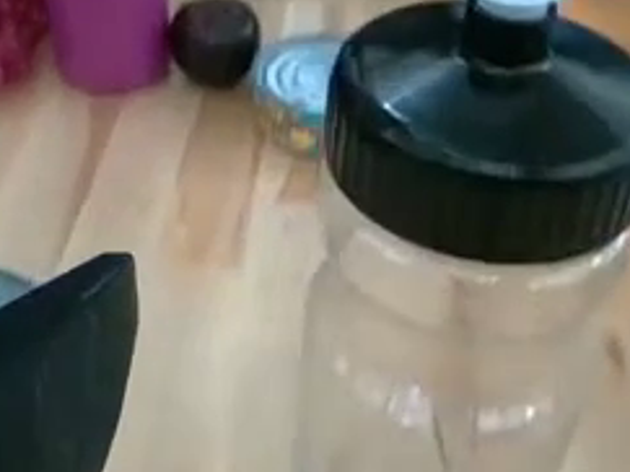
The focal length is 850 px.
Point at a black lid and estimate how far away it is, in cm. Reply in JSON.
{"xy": [491, 143], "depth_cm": 14.7}
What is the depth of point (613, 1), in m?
0.542
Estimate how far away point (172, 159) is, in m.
0.468
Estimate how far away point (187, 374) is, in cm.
35.5
